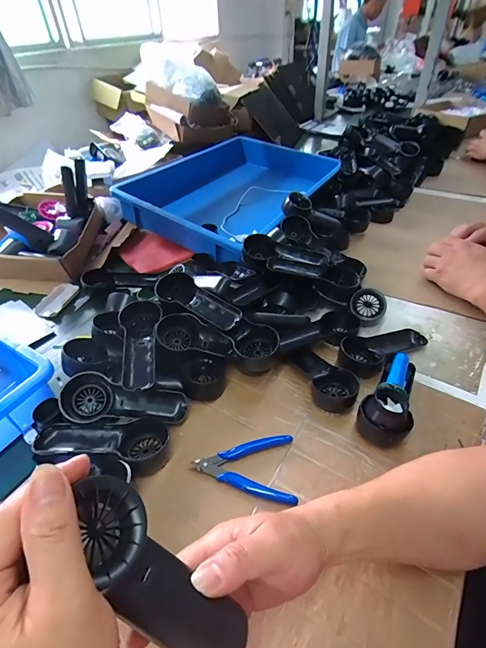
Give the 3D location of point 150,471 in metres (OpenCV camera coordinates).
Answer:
(-0.109, 0.174, 0.401)

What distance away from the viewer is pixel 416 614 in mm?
302

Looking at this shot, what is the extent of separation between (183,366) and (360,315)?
0.982 feet

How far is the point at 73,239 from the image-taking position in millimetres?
706

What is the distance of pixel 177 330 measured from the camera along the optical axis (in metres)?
0.505

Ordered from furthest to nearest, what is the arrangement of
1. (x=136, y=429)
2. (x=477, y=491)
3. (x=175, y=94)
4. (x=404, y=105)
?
(x=404, y=105), (x=175, y=94), (x=136, y=429), (x=477, y=491)

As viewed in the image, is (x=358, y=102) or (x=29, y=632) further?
(x=358, y=102)

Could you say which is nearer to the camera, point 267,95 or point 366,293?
point 366,293

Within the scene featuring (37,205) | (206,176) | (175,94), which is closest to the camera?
(37,205)

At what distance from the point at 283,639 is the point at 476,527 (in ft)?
0.632

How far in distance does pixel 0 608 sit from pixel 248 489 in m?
0.263

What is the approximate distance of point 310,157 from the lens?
1.020 m

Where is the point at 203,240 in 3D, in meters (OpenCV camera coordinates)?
(-0.080, -0.170, 0.689)

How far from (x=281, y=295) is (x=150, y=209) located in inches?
14.00

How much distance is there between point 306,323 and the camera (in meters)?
0.545

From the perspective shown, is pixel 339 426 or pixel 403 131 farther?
pixel 403 131

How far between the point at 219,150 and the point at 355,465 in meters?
1.089

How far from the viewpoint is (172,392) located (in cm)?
45.2

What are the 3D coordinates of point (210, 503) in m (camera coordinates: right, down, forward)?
(-0.036, 0.196, 0.372)

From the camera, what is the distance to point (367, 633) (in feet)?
0.963

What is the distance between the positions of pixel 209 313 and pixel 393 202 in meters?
0.619

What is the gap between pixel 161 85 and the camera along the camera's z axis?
1.066m

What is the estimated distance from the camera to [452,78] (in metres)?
1.833
